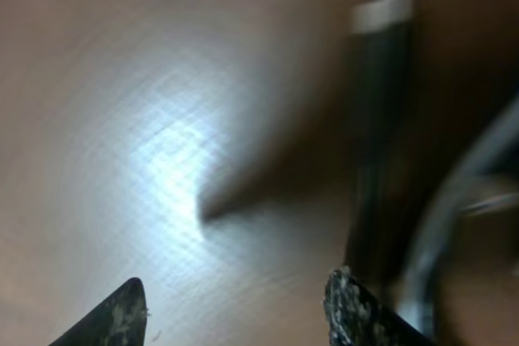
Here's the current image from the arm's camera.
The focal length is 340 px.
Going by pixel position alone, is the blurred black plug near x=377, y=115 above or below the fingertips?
In the image, the blurred black plug near x=377, y=115 is above the fingertips.
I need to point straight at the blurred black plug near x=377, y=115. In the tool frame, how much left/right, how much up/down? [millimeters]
The in-plane displacement from the gripper axis to the blurred black plug near x=377, y=115 amounts to 37 mm right and 53 mm up.
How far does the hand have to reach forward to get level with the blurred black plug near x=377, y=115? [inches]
The forward distance from the fingertips along the tool axis to the blurred black plug near x=377, y=115 is 0.4 in.
